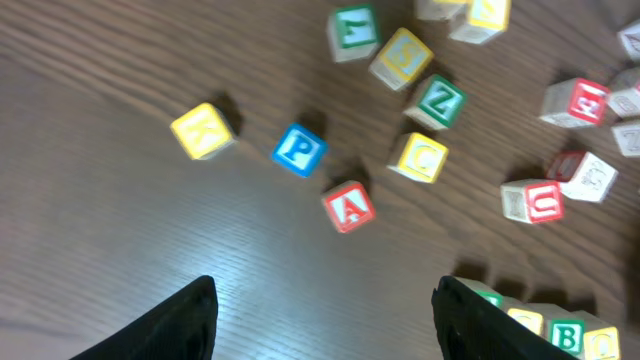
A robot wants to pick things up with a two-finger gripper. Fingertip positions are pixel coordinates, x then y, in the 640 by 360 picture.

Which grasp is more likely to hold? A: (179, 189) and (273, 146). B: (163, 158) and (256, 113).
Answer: B

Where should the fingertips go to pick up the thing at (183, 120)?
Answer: [[180, 152], [239, 115]]

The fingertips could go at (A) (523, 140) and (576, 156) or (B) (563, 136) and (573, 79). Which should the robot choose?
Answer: B

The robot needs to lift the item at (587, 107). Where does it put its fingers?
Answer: [[559, 68], [568, 144]]

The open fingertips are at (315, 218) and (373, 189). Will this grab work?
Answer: Yes

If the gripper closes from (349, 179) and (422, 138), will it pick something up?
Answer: No

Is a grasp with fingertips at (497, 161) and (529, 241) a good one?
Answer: Yes

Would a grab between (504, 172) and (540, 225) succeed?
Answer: Yes

